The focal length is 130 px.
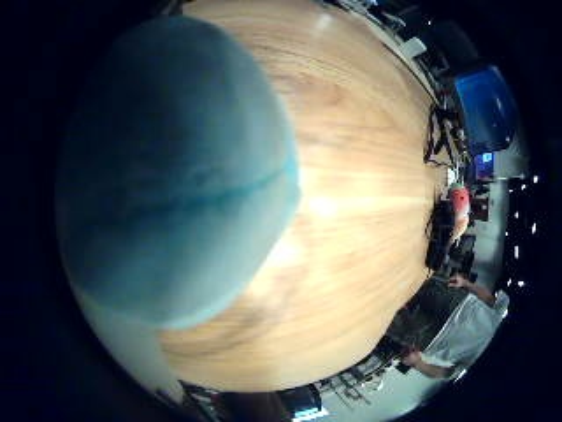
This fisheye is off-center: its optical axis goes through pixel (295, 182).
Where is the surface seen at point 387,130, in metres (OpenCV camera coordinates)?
(0.078, -0.052, 0.086)

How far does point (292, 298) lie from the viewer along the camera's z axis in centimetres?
6.5

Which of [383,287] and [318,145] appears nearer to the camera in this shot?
[318,145]

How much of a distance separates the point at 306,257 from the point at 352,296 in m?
0.062

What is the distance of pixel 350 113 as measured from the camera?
74 mm

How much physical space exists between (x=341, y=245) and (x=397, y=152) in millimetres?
93

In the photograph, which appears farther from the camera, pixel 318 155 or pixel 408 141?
pixel 408 141

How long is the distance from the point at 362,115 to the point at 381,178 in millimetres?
47

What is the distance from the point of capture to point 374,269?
87 mm

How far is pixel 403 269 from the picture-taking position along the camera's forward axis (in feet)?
0.347

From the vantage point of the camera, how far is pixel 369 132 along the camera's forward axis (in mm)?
79

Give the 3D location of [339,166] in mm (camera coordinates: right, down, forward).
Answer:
(27, -16, 71)

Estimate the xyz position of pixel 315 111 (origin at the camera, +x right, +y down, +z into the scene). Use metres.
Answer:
(0.013, -0.047, 0.066)

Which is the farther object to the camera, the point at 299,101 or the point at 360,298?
the point at 360,298

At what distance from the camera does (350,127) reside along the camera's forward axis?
0.073 m

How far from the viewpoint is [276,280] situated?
0.062 metres

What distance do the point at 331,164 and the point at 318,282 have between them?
7.0 cm

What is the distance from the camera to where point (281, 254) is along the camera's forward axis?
0.062m

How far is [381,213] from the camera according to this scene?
8.5 centimetres

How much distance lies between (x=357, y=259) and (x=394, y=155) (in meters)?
0.087

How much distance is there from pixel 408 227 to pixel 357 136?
0.342 feet
